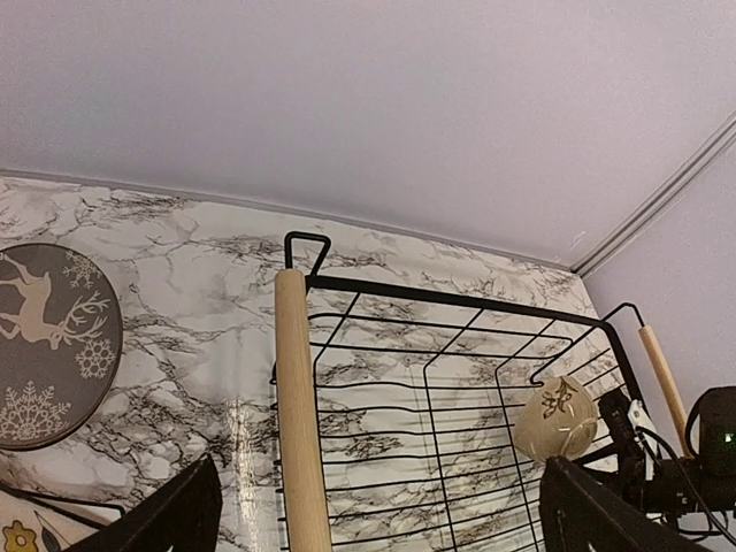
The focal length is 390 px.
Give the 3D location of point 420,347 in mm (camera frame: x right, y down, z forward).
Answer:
(58, 83, 494)

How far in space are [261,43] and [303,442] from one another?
0.39 meters

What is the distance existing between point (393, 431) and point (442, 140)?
375 mm

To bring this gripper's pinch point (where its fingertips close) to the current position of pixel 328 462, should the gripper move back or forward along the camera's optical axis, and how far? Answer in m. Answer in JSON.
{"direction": "forward", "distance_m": 0.256}

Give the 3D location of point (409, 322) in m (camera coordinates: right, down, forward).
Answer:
(0.046, 0.052, 0.511)

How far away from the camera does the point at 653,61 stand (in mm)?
401

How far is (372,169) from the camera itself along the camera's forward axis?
0.53m

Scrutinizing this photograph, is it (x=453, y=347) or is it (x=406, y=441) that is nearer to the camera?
(x=406, y=441)

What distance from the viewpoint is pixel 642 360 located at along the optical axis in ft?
2.22

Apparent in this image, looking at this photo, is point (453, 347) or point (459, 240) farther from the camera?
point (459, 240)

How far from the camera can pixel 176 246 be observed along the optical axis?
0.42 m

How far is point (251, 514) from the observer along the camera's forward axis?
0.972ft

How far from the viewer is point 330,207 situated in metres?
0.56

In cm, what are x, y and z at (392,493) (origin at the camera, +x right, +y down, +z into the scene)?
(1.8, 21.9, 36.4)

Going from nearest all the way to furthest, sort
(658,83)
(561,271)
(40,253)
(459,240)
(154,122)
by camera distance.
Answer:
(40,253), (154,122), (658,83), (459,240), (561,271)

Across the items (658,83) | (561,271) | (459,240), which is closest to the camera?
(658,83)

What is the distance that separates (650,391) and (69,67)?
108.8 cm

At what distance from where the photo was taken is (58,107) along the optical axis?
329mm

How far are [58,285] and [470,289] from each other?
0.56 m

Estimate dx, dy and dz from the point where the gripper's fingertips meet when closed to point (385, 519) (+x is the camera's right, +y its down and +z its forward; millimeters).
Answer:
(10, 186, 252)

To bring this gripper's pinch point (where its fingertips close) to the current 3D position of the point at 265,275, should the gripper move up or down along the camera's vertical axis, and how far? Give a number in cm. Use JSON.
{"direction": "up", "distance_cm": 6.3}

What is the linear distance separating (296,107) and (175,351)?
0.31 m

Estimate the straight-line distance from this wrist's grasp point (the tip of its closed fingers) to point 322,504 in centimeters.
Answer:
8.4

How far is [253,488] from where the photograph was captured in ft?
1.02

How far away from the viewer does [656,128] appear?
1.673ft

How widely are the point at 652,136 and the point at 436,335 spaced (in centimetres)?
51.7

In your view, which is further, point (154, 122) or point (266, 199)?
point (266, 199)
